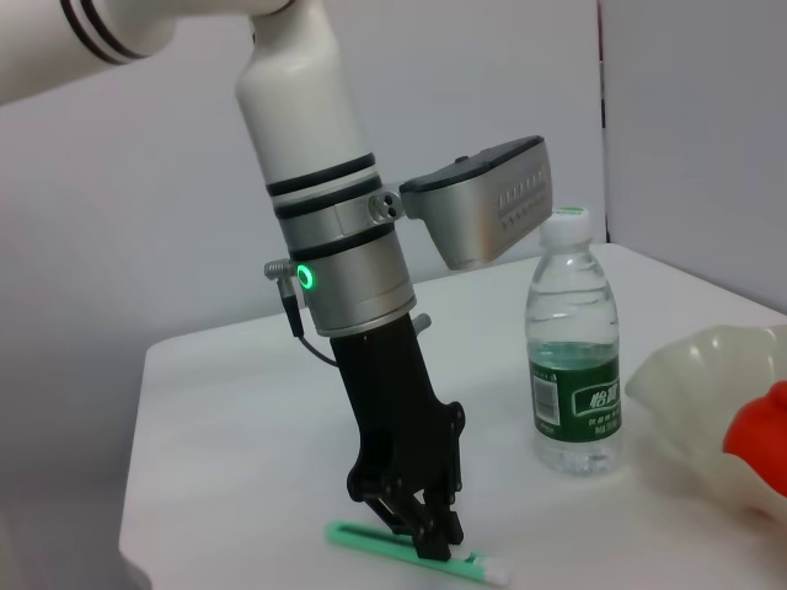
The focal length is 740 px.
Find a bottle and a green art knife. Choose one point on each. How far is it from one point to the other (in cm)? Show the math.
Bottle: at (574, 348), depth ≈ 47.5 cm
Green art knife: at (412, 554), depth ≈ 44.6 cm
Gap in the image plane ≈ 15.9 cm
Depth gap = 47.5 - 44.6 = 2.9 cm
Straight-line distance = sqrt(gap in the image plane^2 + depth gap^2) = sqrt(15.9^2 + 2.9^2) = 16.2 cm
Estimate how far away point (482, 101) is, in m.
0.897
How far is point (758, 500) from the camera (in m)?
0.418
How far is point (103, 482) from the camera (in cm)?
93.0
